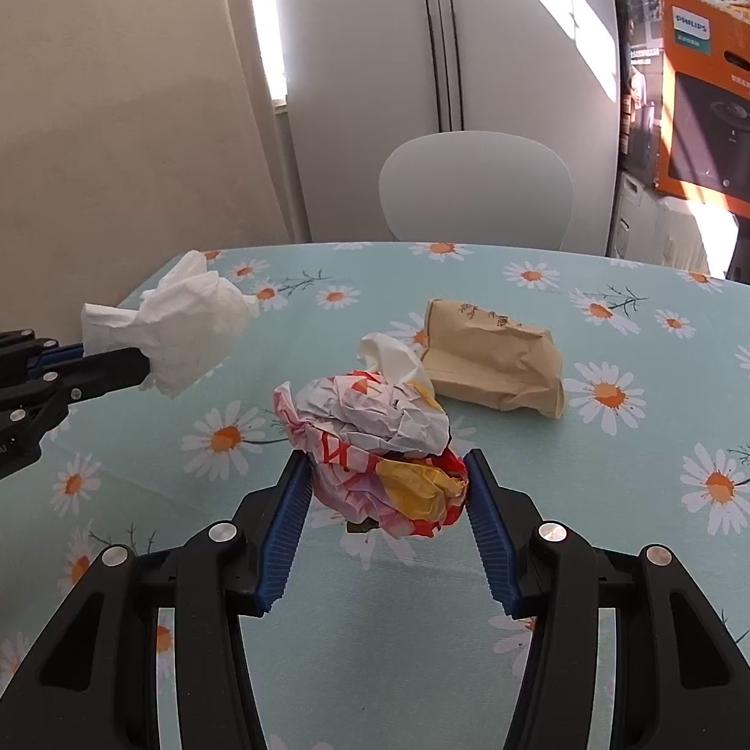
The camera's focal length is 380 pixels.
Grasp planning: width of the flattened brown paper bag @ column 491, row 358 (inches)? 2.0
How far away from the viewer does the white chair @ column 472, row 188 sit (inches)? 26.9
